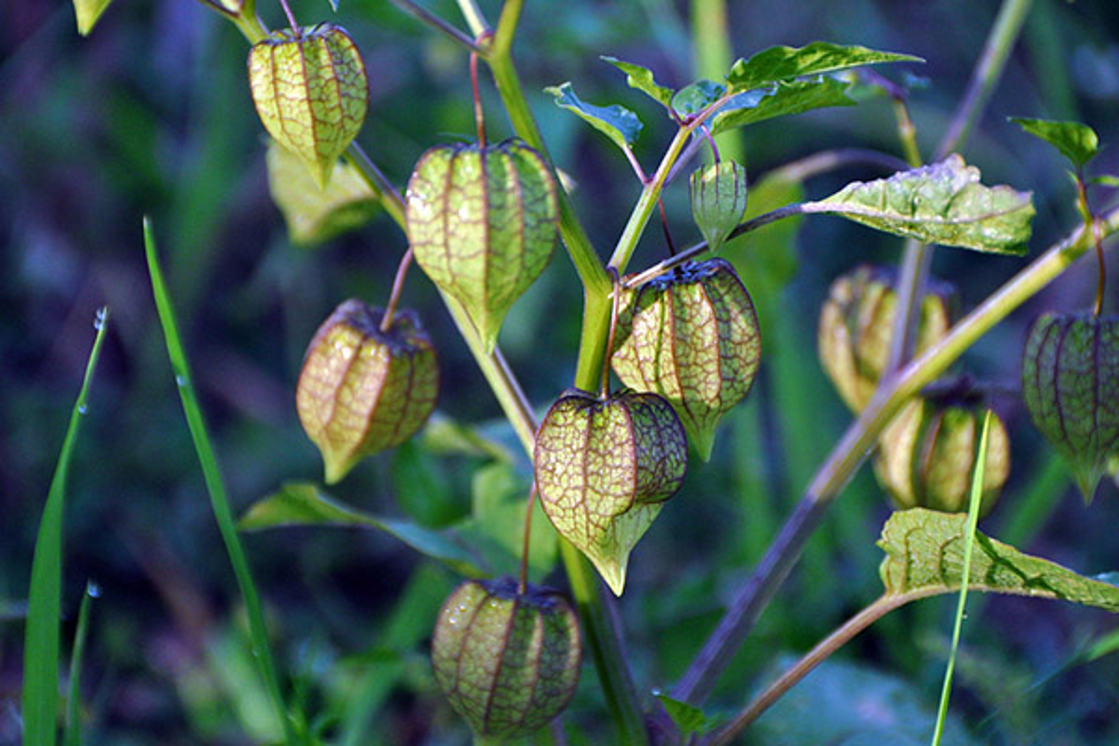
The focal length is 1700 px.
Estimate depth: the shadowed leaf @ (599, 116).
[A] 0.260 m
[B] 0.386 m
[A]
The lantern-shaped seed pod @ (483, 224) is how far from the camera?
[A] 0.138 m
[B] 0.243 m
[B]
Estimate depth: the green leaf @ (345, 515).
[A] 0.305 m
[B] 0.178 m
[A]
